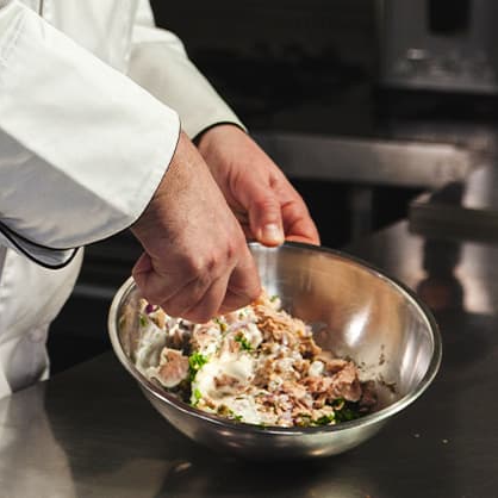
How far into the scene is the stainless steel mixing bowl @ (337, 327), counting from the camera?
Options: 1.34 m | 0.33 m | 0.16 m | 0.66 m
1.34 m
How far into the scene is the point at (247, 205), counting from the camera?
Options: 2.89 m | 12.16 m | 5.92 m | 1.41 m
1.41 m
How far into the scene is the point at (311, 268), counting from the camera?
Options: 1.36 m | 2.77 m | 1.94 m | 3.95 m
1.36 m
How far into the scene is the point at (78, 129), counting from the camera?
Options: 1.13 m | 1.89 m
1.13 m
How far into the scene is the point at (12, 232), counting from the camera?
Options: 0.82 m | 1.18 m | 1.69 m
1.18 m
Estimate the real-world distance between the stainless steel mixing bowl @ (337, 327) and the point at (247, 205).
Options: 1.35 m | 0.63 m | 0.14 m | 0.30 m
0.14 m
How far is the point at (311, 268) to the point at (12, 232)?
Options: 0.30 m | 0.47 m | 0.75 m
0.30 m
